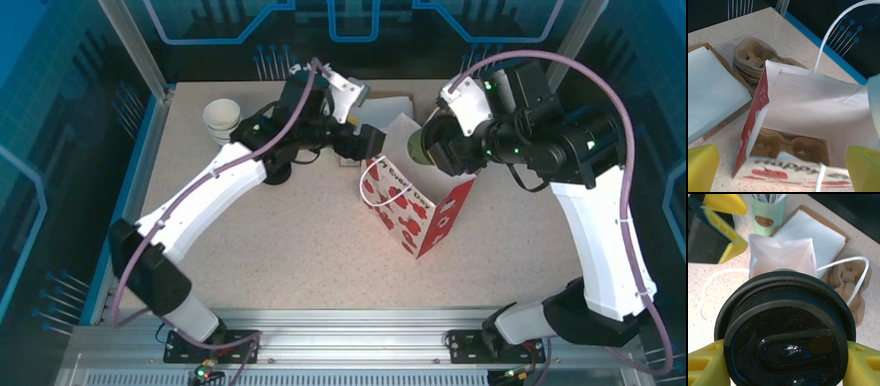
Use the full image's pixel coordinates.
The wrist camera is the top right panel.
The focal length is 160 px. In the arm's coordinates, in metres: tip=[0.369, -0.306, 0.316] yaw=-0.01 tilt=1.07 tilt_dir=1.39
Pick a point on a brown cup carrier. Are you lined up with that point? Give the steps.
Brown cup carrier: pixel (791, 146)
Going straight down, the gripper lands at: (761, 168)
Offset right in the picture: about 0.102 m
Offset up in the picture: about 0.078 m
Picture right, in the arm's axes = (cos(yaw), sin(yaw)) = (cos(-0.01), sin(-0.01)) = (1.000, -0.010)
Picture up, in the arm's axes = (-sin(yaw), cos(yaw)) = (0.010, 1.000)
Move = offset right * picture right + offset up * picture up = 0.102 * (1.000, -0.010) + 0.078 * (0.010, 1.000) = (0.103, 0.077) m
Target = tip + move = (0.369, -0.306) + (0.103, 0.077) = (0.472, -0.229) m
Length of the move = sqrt(0.103^2 + 0.077^2) = 0.129 m
Lined up (within 0.02 m)? 0.129 >= 0.02, so no
